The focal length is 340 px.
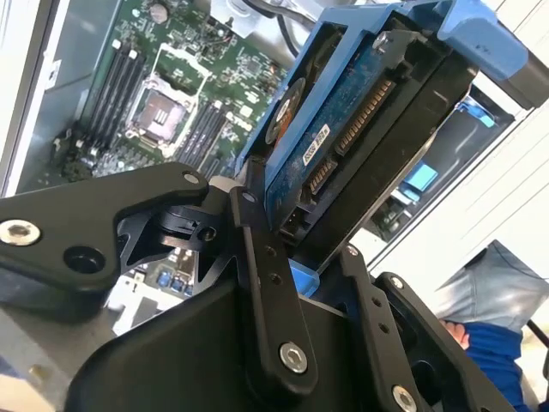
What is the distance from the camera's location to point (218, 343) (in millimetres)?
69

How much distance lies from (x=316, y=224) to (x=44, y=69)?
1.043ft

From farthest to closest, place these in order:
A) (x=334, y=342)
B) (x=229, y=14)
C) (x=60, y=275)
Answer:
(x=229, y=14) > (x=334, y=342) > (x=60, y=275)

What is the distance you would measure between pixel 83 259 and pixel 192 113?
1.397 ft

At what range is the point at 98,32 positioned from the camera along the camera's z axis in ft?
1.251

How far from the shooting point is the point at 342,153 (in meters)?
0.103

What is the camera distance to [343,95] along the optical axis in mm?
109

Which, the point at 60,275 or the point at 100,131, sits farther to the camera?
the point at 100,131

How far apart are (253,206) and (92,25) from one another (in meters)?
0.357

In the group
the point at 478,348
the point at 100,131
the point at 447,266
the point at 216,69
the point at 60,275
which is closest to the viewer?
the point at 60,275

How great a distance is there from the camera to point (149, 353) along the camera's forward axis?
6.1cm

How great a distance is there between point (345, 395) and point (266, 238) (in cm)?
4.4

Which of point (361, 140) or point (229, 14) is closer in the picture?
point (361, 140)

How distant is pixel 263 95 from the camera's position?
1.503 ft

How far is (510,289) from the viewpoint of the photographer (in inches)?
38.08

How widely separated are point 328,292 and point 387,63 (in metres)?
0.072

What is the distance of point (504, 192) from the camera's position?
1.895ft

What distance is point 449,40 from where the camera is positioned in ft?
0.263

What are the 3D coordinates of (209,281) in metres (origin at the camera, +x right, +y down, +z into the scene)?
(-0.019, 0.023, 0.101)

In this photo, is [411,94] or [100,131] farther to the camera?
[100,131]

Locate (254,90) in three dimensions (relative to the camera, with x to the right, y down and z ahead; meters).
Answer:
(-0.025, -0.152, 0.454)

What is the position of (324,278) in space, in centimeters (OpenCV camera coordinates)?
(1.8, 2.5, 11.6)
